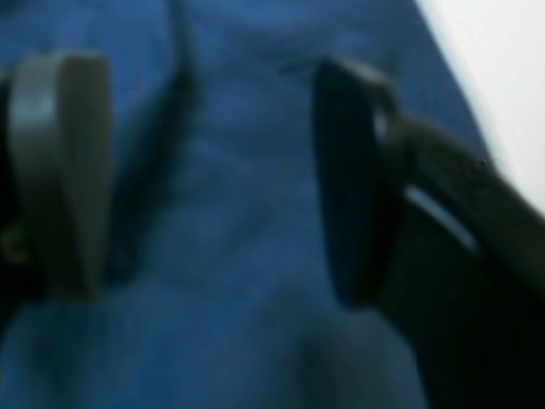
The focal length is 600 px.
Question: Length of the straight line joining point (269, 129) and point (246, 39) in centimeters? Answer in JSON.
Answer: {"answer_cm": 3.7}

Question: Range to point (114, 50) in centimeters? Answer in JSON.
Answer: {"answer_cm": 22.2}

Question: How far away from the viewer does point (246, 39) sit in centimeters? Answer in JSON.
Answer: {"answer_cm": 23.0}

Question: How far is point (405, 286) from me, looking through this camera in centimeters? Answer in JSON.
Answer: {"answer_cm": 9.4}

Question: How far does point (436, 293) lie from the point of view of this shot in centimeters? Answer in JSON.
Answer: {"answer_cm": 8.6}

